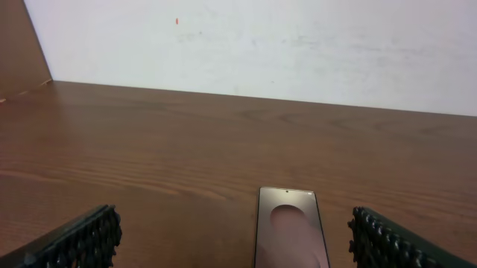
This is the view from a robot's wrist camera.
Operator: tool tip to the phone, distance please
Report lengths in inches.
Robot: 8.0 inches
